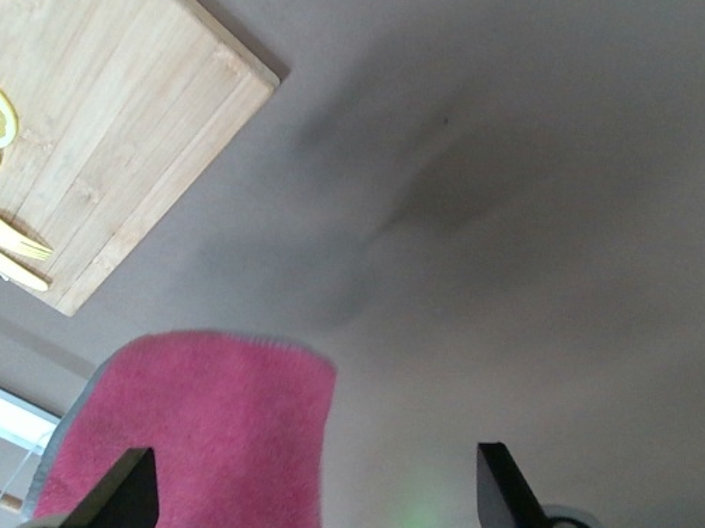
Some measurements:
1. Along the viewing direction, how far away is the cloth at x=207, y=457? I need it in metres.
0.229 m
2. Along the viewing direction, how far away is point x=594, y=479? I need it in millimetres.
544 mm
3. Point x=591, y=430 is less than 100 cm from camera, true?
yes
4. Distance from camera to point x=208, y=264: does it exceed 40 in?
no
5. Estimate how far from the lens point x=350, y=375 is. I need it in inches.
19.7 in
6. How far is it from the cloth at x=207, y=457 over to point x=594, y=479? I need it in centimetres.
45.9 cm
